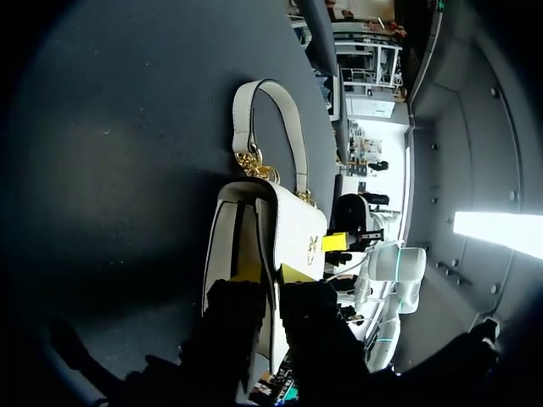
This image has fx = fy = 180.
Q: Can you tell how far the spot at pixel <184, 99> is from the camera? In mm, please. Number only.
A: 80
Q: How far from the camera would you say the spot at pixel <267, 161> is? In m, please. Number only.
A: 0.179
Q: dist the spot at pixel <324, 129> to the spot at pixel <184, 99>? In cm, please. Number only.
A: 46.6
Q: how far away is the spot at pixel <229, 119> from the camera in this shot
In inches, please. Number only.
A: 4.6
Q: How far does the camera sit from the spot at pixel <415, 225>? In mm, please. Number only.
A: 3789
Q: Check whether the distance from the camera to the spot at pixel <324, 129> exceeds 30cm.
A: yes
